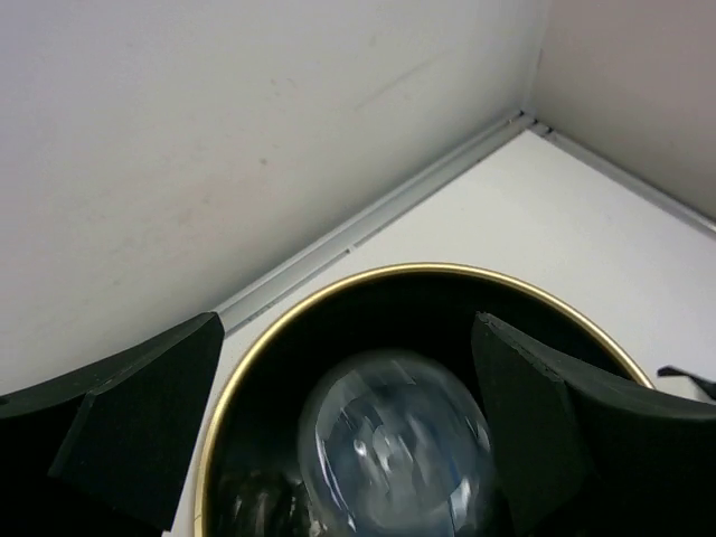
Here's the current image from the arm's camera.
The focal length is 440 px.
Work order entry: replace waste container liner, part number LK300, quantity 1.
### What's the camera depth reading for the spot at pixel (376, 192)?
Around 65.8 cm

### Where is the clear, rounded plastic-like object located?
Inside the round, dark container

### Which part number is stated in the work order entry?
The part number stated in the work order entry is LK300.

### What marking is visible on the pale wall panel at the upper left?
Small dark specks and faint scuffs

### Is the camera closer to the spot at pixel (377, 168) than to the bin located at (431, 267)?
No

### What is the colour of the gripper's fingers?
The gripper's fingers are black.

